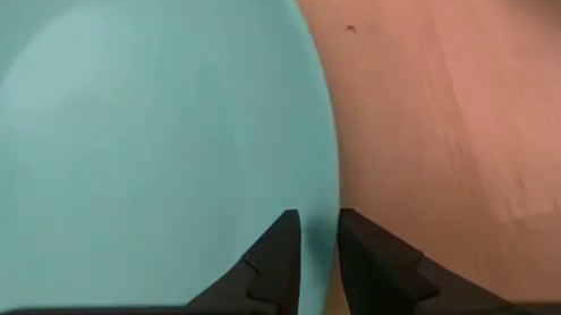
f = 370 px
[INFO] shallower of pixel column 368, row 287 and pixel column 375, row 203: Pixel column 368, row 287.
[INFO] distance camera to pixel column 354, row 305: 91 mm.
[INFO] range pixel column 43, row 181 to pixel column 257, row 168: 115 mm.
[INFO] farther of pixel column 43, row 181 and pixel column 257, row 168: Pixel column 43, row 181.
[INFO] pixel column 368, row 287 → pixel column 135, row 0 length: 144 mm.
